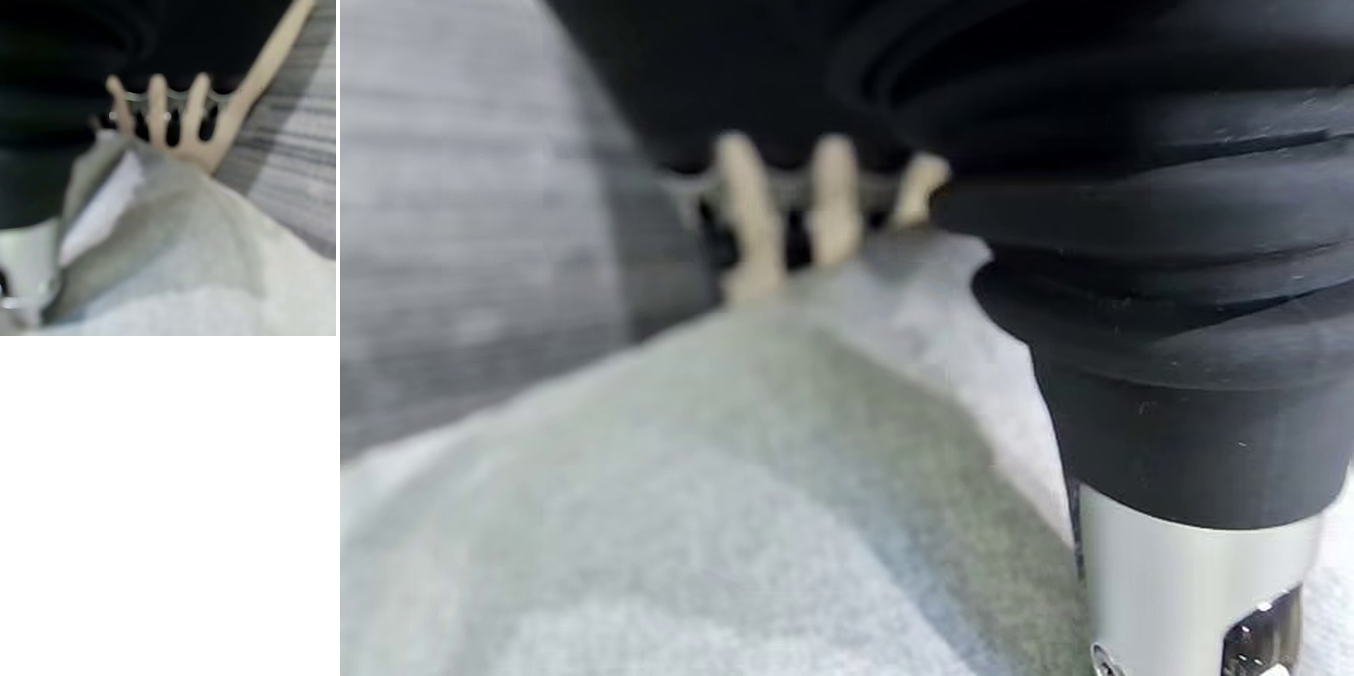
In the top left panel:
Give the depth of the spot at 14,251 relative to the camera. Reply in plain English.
It's roughly 8.2 centimeters from the lens.

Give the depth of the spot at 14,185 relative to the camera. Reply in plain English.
It's roughly 10.2 centimeters from the lens.

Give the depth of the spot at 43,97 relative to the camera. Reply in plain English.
It's roughly 8.7 centimeters from the lens.

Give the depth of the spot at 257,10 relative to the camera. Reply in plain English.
It's roughly 9.1 centimeters from the lens.

